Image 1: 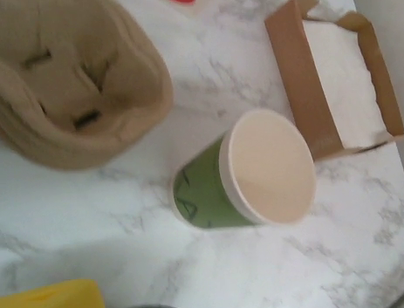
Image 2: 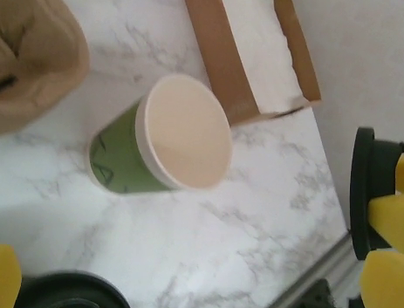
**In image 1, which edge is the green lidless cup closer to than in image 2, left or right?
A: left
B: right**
B: right

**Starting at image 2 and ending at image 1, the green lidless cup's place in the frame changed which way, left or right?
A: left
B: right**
B: right

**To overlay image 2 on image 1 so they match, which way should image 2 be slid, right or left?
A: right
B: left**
A: right

